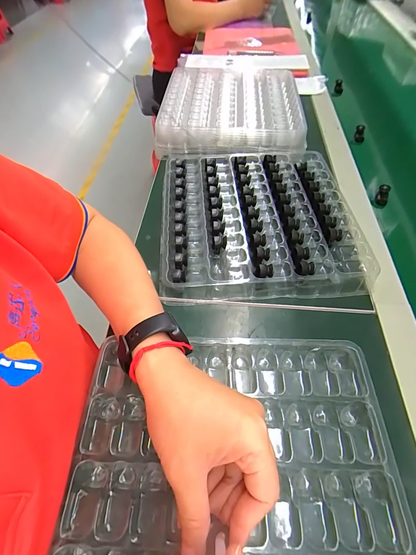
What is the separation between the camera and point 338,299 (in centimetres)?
32.1

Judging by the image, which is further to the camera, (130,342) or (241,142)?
(241,142)

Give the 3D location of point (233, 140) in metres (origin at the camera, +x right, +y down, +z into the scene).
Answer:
(0.043, -0.229, 0.456)

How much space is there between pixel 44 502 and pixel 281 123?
21.06 inches

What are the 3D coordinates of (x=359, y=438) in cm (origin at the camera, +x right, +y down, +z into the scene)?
(12.8, 13.6, 22.9)

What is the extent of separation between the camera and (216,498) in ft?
0.623

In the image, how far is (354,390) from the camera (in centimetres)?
25.2

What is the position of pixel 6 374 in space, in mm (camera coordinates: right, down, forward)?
(-117, 56, 157)

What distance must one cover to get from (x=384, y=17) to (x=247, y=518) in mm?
1646

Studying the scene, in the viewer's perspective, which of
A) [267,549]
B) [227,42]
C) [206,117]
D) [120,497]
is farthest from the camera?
[227,42]

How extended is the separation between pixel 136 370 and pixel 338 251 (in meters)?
0.283

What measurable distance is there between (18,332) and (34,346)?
0.047 ft

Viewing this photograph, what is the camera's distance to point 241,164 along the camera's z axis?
1.391 ft

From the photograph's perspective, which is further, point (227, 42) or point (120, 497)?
point (227, 42)

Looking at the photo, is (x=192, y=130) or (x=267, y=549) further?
(x=192, y=130)

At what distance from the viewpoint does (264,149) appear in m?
0.463

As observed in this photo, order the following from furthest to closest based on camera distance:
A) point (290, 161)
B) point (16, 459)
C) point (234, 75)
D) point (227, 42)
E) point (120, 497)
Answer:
1. point (227, 42)
2. point (234, 75)
3. point (290, 161)
4. point (120, 497)
5. point (16, 459)

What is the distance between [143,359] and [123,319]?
1.85 inches

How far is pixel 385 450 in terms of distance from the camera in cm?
21.5

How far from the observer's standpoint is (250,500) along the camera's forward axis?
0.170 meters

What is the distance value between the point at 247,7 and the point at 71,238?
44.13 inches

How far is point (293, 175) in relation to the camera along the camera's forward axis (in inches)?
16.29

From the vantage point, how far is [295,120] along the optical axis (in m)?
0.479
